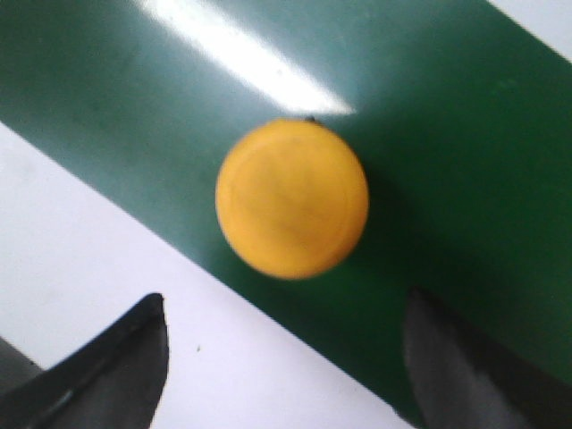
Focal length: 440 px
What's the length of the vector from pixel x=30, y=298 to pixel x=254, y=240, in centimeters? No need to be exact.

22

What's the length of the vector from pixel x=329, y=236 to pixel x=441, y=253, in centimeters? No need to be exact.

8

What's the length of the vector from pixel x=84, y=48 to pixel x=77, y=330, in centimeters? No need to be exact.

18

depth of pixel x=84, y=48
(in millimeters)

181

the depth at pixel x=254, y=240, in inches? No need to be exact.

5

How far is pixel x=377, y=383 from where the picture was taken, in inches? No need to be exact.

8

